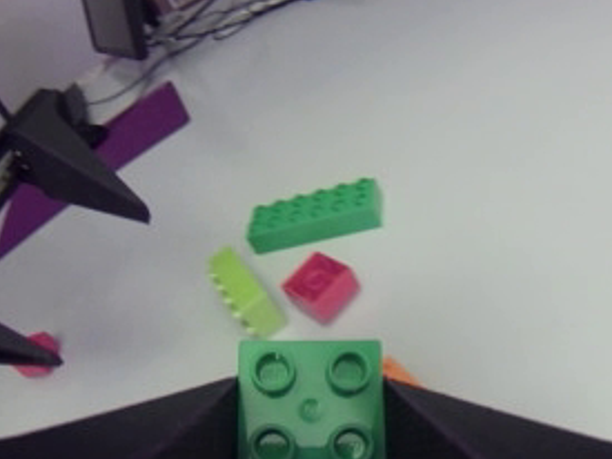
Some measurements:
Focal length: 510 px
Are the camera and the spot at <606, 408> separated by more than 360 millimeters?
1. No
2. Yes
1
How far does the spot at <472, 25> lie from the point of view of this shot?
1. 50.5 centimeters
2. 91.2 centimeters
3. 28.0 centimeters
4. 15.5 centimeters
1
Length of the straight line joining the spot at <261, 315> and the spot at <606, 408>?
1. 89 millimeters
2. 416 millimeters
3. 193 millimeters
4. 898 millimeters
3
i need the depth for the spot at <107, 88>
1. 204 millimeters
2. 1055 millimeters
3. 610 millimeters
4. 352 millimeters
2
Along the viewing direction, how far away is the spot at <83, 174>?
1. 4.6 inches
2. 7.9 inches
2
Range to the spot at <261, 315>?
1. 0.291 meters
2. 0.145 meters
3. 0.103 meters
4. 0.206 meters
1
